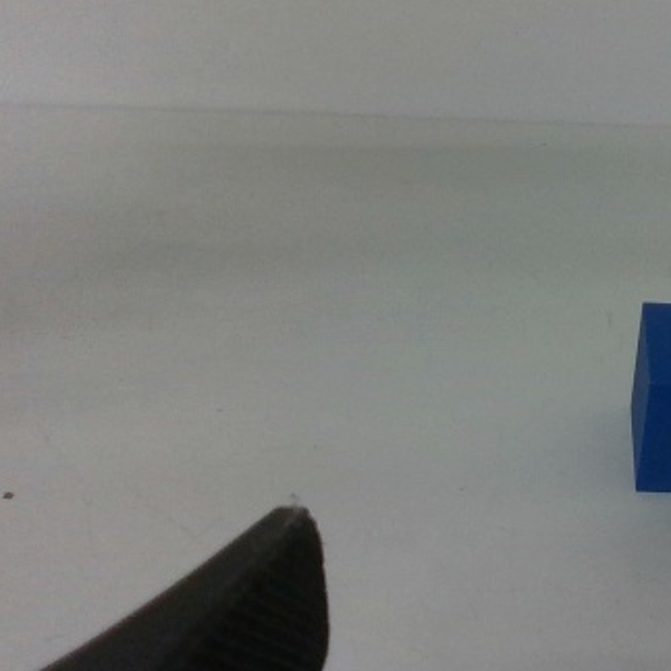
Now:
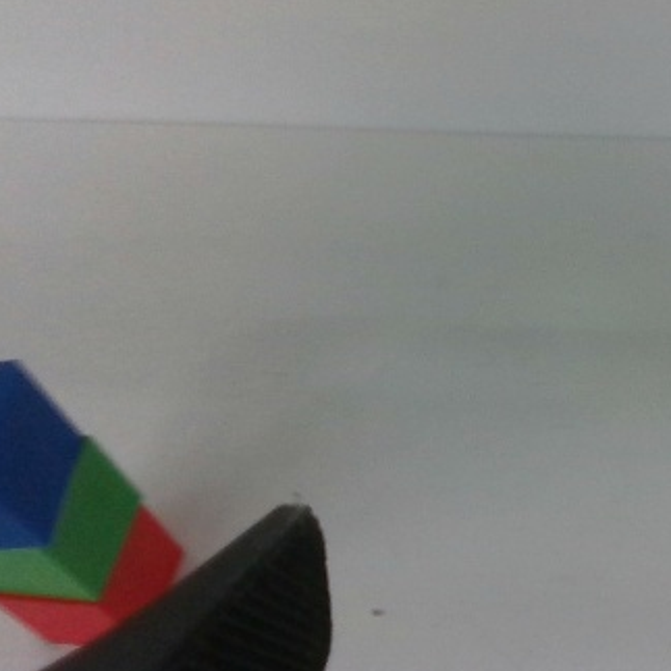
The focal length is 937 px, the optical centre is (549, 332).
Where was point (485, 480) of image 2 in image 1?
[175, 366]
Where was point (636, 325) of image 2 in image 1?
[376, 243]
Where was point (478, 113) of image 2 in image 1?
[213, 88]
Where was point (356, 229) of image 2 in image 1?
[52, 175]
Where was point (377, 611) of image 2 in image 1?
[0, 491]
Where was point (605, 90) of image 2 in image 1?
[350, 62]
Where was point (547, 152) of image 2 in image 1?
[288, 126]
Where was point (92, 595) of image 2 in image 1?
out of view
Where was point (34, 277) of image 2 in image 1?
out of view
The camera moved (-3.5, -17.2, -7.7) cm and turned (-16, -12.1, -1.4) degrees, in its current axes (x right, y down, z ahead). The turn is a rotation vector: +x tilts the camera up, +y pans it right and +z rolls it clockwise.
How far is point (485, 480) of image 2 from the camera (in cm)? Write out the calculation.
Same point in image 1: (175, 366)
Lens distortion: small
Without the rotation = (175, 366) rotated by (16, 12.1, 1.4) degrees = (386, 98)
Parallax in y = 98 - 480 = -382 px
Pixels from centre = 98 - 332 = -234 px
Depth = (focal length × move down - pixels from centre × move ahead) / parallax = (937 × (-17.2) - (-234) × (-7.7)) / (-382) = (-16116.4 - 1801.8) / (-382) = -17918.2 / (-382) = 46.9 cm
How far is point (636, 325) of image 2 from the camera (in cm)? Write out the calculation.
Same point in image 1: (376, 243)
Lens distortion: small
Without the rotation = (376, 243) rotated by (16, 12.1, 1.4) degrees = (578, -35)
Parallax in y = -35 - 325 = -360 px
Pixels from centre = -35 - 332 = -367 px
Depth = (focal length × move down - pixels from centre × move ahead) / parallax = (937 × (-17.2) - (-367) × (-7.7)) / (-360) = (-16116.4 - 2825.9) / (-360) = -18942.3 / (-360) = 52.6 cm
